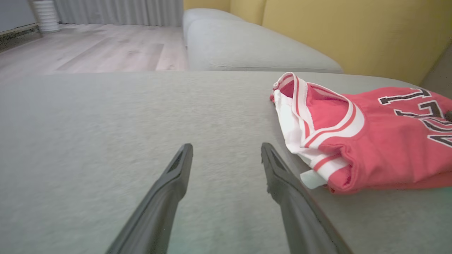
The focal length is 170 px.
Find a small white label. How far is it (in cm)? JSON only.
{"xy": [312, 178], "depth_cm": 14.0}
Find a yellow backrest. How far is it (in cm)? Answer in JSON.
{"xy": [352, 31], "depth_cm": 65.4}
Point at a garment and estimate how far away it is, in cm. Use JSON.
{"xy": [352, 134], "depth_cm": 14.7}
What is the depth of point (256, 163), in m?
0.162
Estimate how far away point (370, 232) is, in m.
0.126
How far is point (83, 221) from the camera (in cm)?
11.4
